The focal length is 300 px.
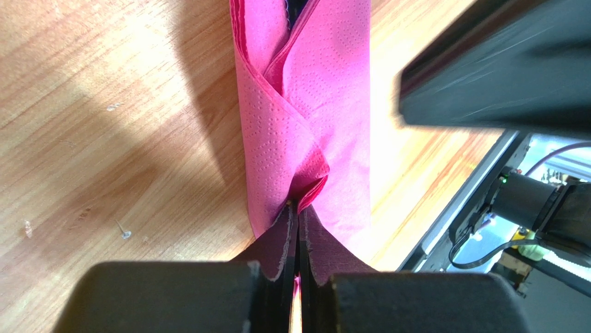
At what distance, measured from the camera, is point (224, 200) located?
0.411ft

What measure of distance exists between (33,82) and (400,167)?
0.20 m

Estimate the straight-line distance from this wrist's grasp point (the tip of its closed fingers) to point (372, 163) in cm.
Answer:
6.7

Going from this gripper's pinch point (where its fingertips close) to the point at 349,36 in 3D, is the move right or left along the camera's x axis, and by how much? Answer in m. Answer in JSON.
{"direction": "right", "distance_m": 0.021}

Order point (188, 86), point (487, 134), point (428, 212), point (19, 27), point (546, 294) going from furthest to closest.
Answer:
1. point (546, 294)
2. point (487, 134)
3. point (428, 212)
4. point (188, 86)
5. point (19, 27)

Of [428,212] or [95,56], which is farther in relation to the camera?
[428,212]

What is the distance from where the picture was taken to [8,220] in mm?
80

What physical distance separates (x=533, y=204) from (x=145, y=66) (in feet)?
1.43

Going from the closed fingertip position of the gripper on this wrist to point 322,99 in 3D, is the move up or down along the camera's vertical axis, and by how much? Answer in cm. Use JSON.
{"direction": "up", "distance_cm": 4.8}

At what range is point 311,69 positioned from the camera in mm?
119

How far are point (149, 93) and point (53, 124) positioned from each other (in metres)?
0.03

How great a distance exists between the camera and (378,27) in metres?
0.14

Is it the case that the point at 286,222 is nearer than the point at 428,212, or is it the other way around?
the point at 286,222

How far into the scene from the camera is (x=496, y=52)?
0.08 metres

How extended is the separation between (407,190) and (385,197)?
1.27 inches

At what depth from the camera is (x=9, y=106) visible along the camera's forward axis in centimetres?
7.1

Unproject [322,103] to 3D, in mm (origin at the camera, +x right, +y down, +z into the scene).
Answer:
(10, -28, 128)

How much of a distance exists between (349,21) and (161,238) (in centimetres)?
11.3

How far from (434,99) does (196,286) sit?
84 millimetres

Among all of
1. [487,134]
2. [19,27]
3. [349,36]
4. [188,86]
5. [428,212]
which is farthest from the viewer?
[487,134]

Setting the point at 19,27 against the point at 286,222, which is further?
the point at 286,222

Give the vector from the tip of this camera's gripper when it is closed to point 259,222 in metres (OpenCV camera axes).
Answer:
(-0.017, 0.004, -0.020)

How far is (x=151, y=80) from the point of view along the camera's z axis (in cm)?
8.9

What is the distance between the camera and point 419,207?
0.911ft

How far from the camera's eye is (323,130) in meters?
0.13

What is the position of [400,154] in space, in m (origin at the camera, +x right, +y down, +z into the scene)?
(0.071, -0.011, 0.211)

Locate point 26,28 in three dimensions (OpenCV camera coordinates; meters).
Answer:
(-0.062, -0.032, 0.068)
